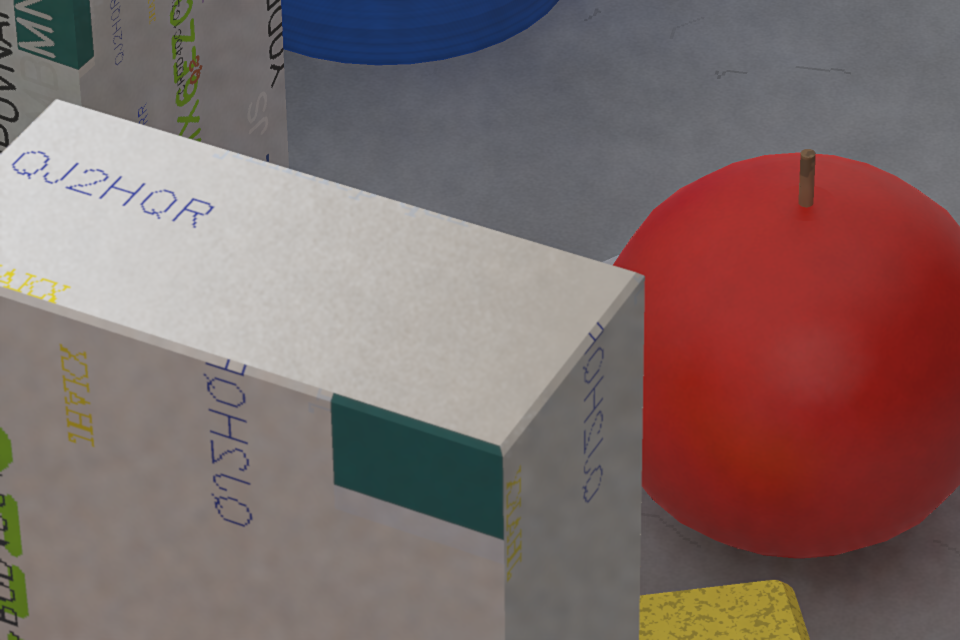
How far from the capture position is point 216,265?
517 millimetres

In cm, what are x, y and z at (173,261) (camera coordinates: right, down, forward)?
(-3.7, -0.7, 51.8)

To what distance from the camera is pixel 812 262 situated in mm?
703

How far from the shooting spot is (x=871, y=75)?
2.801 ft

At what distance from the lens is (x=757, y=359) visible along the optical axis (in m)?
0.699

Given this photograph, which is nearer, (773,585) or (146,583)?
(146,583)

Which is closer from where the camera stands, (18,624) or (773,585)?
(18,624)

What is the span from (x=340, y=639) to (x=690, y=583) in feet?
0.726

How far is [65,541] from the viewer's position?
21.05 inches

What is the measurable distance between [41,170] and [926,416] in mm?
217

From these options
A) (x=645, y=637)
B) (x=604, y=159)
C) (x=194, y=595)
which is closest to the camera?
(x=194, y=595)

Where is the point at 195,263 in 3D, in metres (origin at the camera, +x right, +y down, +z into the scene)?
(-0.034, -0.007, 0.517)

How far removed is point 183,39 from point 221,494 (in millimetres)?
250

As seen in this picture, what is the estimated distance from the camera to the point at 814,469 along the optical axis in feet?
2.304

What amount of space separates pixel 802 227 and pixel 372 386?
8.67 inches

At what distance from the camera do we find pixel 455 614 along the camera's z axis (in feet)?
1.668

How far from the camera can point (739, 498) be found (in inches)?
27.91

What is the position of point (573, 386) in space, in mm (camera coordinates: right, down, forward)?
(11, 8, 504)

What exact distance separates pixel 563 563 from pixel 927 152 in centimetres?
33.0

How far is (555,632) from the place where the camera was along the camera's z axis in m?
0.522

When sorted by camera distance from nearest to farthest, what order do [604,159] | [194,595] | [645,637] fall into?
1. [194,595]
2. [645,637]
3. [604,159]

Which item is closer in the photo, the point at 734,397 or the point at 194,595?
the point at 194,595
